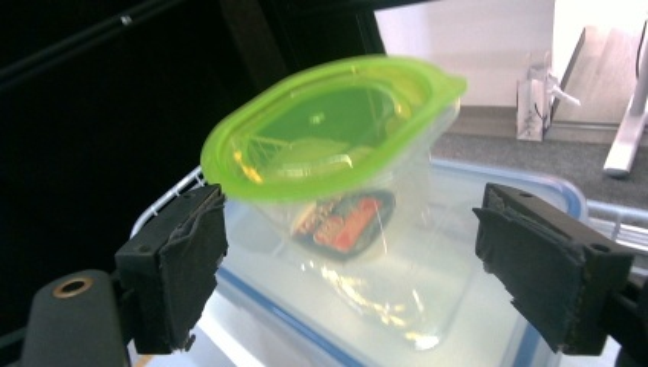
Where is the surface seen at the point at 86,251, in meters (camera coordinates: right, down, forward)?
(-0.761, 0.220, 1.058)

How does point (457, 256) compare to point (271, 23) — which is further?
point (271, 23)

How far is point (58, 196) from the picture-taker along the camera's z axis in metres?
0.977

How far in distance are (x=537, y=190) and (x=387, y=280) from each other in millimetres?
83

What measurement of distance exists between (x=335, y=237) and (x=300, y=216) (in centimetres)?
3.0

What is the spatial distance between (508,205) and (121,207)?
1.238 m

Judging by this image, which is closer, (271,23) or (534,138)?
(271,23)

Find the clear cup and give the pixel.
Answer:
(359, 253)

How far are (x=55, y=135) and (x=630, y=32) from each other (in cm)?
254.6

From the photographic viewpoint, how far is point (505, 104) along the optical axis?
60.23 inches

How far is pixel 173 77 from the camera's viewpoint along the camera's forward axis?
3.634 ft

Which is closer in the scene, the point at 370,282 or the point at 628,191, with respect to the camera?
the point at 370,282

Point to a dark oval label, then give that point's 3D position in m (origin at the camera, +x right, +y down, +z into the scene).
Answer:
[344, 222], at (0.011, 0.021, 0.177)

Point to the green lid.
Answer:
(329, 130)

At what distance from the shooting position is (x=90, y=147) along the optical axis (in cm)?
99.1

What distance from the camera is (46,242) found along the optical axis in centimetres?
98.9

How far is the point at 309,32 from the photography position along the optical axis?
1.238m

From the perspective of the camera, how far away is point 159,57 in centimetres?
105.8

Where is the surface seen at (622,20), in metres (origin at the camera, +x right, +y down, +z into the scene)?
(1.526, -0.828, 1.689)

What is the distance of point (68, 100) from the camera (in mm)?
915
